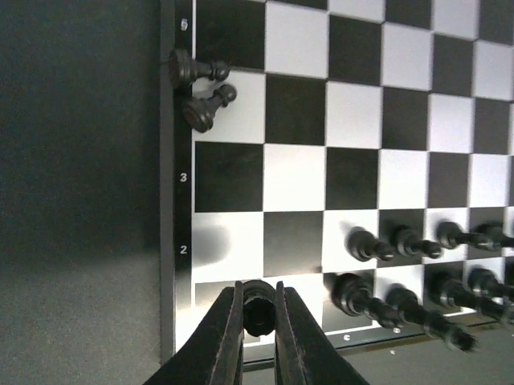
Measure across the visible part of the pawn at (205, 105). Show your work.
True span ≈ 2.2 cm
Opposite edges: (189, 125), (222, 85)
Apparent span = sqrt((222 - 189)^2 + (125 - 85)^2) = 52 px
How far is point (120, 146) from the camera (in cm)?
14.2
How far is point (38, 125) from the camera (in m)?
0.132
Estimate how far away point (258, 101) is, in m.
0.143
